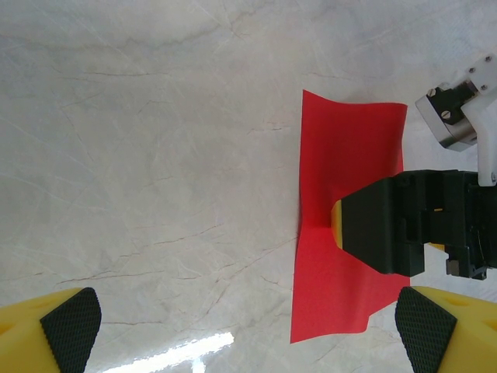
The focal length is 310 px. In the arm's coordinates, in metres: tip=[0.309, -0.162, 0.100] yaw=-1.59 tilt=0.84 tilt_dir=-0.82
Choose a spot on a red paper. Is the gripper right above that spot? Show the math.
Red paper: pixel (351, 143)
Where the gripper would land: (146, 267)
Error right in the picture ≈ 0.181 m
Error up in the picture ≈ 0.089 m
Picture right, in the arm's axes = (cos(yaw), sin(yaw)) = (cos(-1.59), sin(-1.59)) = (-0.019, -1.000)
Picture up, in the arm's axes = (-sin(yaw), cos(yaw)) = (1.000, -0.019)
Move = error right × picture right + error up × picture up = 0.181 × (-0.019, -1.000) + 0.089 × (1.000, -0.019) = (0.086, -0.183) m
Goal = tip + move = (0.309, -0.162) + (0.086, -0.183) = (0.395, -0.345) m
Length of the move = √(0.086² + (-0.183)²) = 0.202 m
Lined up (within 0.02 m)? 0.202 ≥ 0.02, so no
